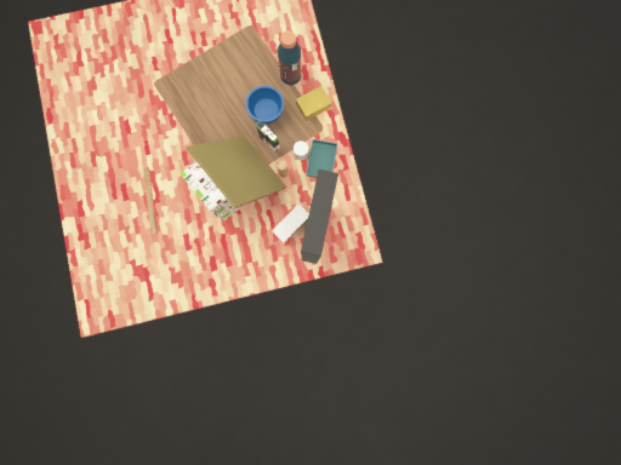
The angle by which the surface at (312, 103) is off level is 1 deg.
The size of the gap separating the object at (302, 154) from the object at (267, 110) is 6.8 cm.
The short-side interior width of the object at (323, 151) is 5.2 cm.
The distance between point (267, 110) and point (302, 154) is 13.8 cm.
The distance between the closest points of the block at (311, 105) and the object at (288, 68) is 4.3 cm.
